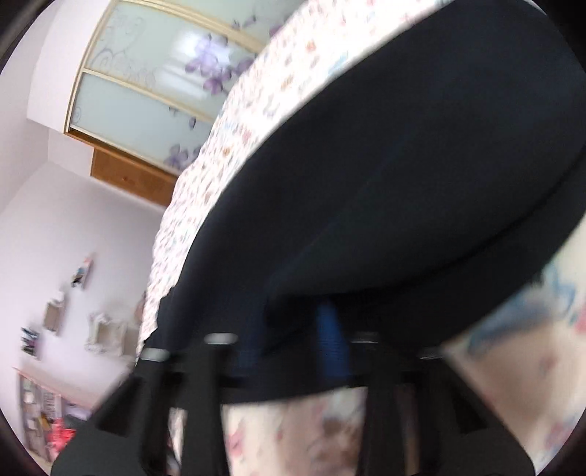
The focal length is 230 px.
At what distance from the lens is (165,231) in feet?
3.098

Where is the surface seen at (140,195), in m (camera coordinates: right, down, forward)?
(-2.357, -0.682, 2.854)

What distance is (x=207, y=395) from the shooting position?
0.154ft

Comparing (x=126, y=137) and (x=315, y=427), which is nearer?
(x=315, y=427)

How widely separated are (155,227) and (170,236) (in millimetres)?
2545

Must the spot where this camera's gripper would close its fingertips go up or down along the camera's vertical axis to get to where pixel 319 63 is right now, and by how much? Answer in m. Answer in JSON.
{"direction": "up", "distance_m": 0.293}

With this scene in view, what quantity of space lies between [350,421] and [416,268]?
0.241ft

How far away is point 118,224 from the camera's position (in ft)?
8.056

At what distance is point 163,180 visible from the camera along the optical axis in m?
2.267

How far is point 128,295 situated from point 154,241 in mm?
929

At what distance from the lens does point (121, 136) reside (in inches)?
67.31

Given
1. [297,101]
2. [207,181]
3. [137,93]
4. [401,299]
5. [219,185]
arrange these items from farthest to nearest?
[137,93], [207,181], [219,185], [297,101], [401,299]

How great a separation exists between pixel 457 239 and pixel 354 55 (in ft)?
0.775

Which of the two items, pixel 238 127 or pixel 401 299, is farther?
pixel 238 127

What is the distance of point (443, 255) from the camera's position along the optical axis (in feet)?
0.236

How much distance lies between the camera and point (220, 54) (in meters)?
1.396

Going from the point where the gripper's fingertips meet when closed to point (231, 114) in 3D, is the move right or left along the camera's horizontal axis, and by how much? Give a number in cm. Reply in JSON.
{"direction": "left", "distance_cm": 27.0}

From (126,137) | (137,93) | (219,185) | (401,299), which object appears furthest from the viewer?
(126,137)

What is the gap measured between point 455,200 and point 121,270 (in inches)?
119.77

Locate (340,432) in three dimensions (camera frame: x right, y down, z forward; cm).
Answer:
(2.1, 8.9, 7.5)

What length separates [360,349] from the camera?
6.8 cm

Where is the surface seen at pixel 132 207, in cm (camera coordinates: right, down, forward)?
(-243.1, -48.8, 276.5)

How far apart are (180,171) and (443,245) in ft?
8.690

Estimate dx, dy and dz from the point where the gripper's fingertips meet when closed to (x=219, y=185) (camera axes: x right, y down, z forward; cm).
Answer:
(-15.3, -14.8, 31.1)

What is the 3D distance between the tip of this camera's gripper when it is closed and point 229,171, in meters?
0.347

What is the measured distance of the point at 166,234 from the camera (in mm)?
918

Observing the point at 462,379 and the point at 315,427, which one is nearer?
the point at 462,379
